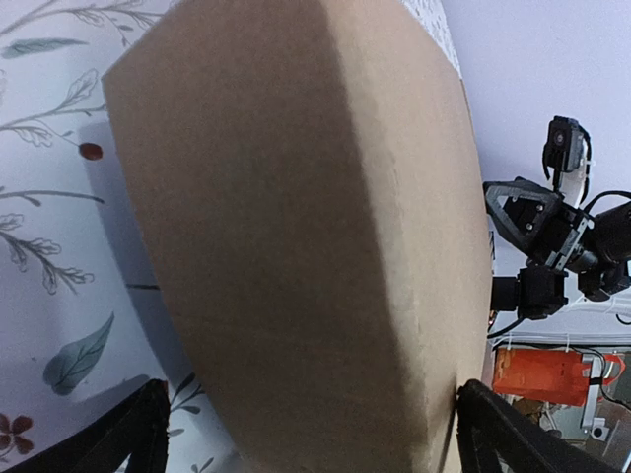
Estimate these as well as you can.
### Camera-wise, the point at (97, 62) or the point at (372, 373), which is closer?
point at (372, 373)

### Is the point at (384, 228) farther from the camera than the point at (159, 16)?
no

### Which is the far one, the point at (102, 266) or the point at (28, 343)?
point at (102, 266)

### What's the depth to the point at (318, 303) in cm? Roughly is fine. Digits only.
6

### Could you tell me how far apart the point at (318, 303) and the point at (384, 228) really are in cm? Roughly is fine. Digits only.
2

